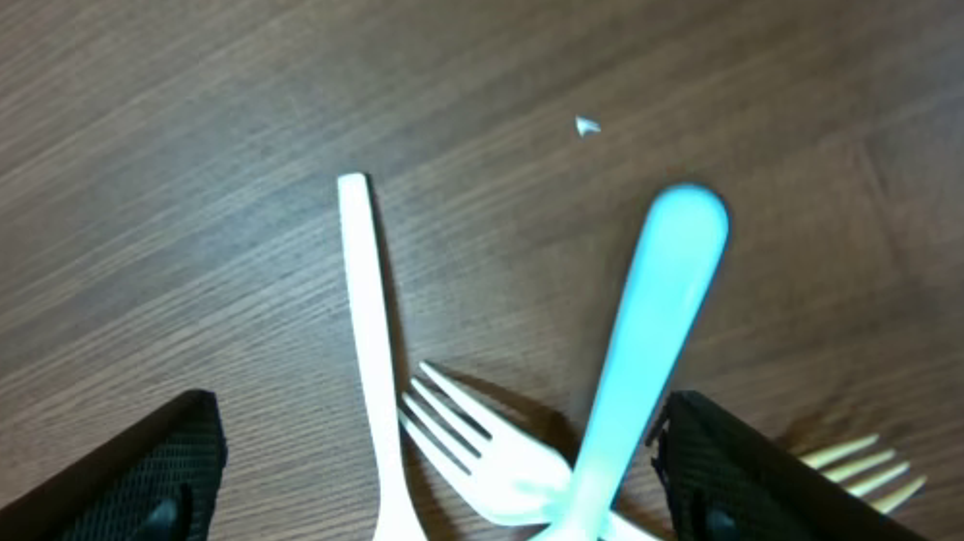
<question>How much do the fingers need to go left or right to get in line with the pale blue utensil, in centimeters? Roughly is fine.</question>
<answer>Right by 7 cm.</answer>
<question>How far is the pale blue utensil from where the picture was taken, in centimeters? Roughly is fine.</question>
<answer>17 cm.</answer>
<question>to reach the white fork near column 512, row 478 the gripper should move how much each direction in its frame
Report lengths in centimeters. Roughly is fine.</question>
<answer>Right by 2 cm, down by 8 cm, forward by 5 cm.</answer>
